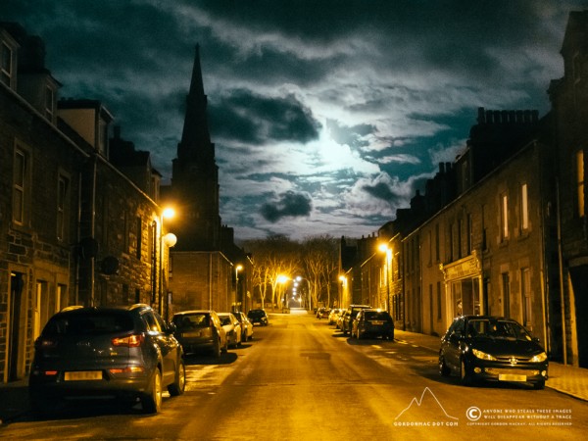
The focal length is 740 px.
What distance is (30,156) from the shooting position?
1720 cm

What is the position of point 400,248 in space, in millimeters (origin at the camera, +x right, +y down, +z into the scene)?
(7521, 1976, 52562)

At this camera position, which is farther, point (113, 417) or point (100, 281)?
point (100, 281)

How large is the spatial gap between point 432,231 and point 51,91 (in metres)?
25.6

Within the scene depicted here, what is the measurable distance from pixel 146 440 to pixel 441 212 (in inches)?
1204

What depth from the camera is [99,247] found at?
909 inches

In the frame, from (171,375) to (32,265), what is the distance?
6322 millimetres

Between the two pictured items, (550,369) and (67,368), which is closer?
(67,368)

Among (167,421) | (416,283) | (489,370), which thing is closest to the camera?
(167,421)

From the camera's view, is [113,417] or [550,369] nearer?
[113,417]

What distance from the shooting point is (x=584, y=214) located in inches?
767

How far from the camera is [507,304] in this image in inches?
1063

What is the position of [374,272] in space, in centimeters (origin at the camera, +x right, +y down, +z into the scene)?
(762, 494, 7006)

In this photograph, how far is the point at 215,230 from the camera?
226 ft

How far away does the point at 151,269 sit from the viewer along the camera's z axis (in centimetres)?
3375

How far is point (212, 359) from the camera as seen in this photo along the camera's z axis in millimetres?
24062

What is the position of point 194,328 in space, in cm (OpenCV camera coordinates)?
(-320, 349, 2394)

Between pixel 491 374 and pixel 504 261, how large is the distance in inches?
508

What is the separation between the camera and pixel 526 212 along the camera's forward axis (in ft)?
80.3

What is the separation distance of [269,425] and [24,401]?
5163 millimetres

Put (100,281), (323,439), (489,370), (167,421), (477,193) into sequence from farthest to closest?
(477,193), (100,281), (489,370), (167,421), (323,439)

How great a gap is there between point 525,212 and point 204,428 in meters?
17.6

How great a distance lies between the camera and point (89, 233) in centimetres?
2216
